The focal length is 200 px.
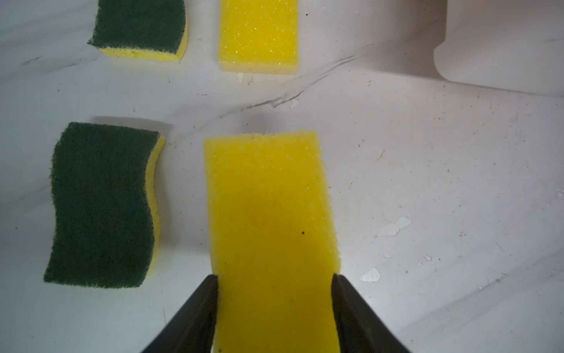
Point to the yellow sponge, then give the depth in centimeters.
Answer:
[268,199], 10.0 centimeters

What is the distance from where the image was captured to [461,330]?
0.183 meters

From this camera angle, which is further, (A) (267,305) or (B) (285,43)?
(B) (285,43)

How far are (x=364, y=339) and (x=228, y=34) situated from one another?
20.2 centimetres

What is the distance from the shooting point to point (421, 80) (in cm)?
20.0

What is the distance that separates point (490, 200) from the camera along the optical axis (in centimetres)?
19.6

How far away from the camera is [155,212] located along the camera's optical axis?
6.48 inches

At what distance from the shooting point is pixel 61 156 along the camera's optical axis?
0.486 feet

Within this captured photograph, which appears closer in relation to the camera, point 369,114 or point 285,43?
point 285,43

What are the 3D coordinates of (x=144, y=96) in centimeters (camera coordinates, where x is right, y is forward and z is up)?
(-11.9, 17.8, 6.4)

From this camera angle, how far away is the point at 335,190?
0.604 feet

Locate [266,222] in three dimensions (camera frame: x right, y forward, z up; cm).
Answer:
(-0.5, 9.7, -2.3)

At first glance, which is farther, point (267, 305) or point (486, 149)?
point (486, 149)

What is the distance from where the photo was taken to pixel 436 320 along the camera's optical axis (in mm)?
182

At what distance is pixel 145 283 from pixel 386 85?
277 mm

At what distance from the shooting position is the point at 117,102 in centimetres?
17.6

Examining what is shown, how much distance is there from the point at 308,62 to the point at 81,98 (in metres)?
0.206

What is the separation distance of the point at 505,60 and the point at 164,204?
0.240 m
